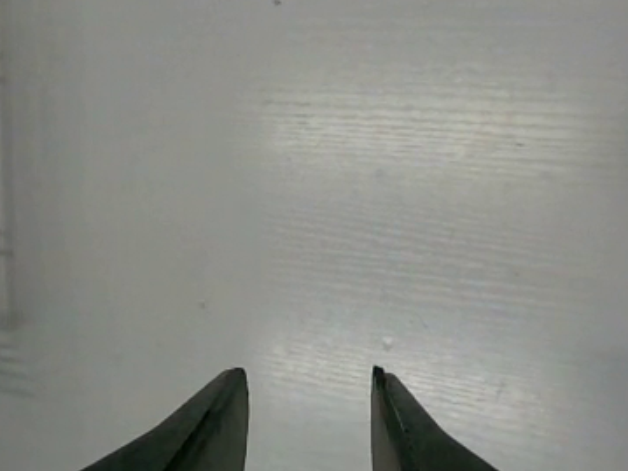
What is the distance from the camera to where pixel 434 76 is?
296 millimetres

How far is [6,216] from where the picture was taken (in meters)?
0.447

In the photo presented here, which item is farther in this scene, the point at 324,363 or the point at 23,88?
the point at 23,88

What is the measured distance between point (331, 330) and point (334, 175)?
73 mm

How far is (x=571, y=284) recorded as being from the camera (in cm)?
27.0

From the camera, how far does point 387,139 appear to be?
0.308 m

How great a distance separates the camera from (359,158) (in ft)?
1.037

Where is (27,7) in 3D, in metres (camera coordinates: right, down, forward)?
(-0.169, -0.134, 0.423)

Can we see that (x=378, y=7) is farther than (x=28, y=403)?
No

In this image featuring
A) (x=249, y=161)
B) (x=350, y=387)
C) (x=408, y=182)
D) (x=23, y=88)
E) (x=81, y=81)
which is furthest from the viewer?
(x=23, y=88)

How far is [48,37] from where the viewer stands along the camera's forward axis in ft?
1.364

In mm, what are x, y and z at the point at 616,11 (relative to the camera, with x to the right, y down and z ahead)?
(112, -82, 258)

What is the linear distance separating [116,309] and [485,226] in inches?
8.83

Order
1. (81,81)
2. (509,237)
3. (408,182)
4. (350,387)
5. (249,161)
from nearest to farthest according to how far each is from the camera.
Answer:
(509,237)
(408,182)
(350,387)
(249,161)
(81,81)

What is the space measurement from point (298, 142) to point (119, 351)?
170 mm

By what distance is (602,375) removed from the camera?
265 mm

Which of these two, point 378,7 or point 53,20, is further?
point 53,20

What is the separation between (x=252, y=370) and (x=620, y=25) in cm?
22.8

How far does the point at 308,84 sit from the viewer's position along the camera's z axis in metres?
0.327

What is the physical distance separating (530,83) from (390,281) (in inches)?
3.99

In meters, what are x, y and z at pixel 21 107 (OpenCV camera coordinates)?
(-0.179, -0.077, 0.432)

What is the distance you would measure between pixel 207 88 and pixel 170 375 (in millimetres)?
157

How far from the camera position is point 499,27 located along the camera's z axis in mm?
281
